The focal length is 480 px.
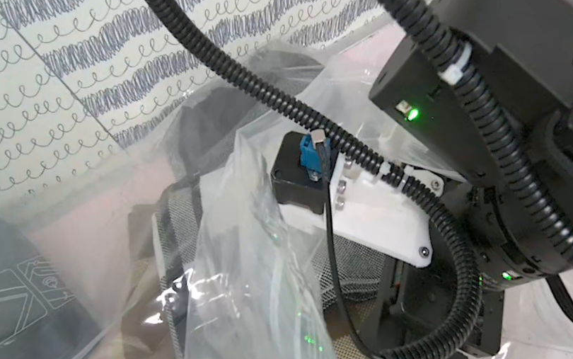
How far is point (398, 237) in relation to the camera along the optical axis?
23.9cm

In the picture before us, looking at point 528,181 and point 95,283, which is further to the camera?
point 95,283

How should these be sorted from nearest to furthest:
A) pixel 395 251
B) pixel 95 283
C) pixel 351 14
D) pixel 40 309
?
pixel 395 251
pixel 40 309
pixel 95 283
pixel 351 14

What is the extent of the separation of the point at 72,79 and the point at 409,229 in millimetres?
407

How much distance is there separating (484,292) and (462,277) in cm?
4.4

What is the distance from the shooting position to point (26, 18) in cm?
46.3

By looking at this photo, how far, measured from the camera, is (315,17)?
564 mm

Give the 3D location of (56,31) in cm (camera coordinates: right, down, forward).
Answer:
(-21.2, -13.0, 47.9)

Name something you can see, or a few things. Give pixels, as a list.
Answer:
- vacuum bag (258,329)

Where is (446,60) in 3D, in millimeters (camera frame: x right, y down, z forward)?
(51, -35, 147)

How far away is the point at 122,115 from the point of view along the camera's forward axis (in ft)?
1.83

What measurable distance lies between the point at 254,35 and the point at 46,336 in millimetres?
347

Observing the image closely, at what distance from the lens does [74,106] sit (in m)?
0.53

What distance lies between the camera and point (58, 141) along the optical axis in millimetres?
553

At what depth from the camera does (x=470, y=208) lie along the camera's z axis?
0.21 m

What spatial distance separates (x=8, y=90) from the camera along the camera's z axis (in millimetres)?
499

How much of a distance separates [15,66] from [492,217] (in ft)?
1.52

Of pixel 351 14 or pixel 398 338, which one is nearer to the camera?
pixel 398 338
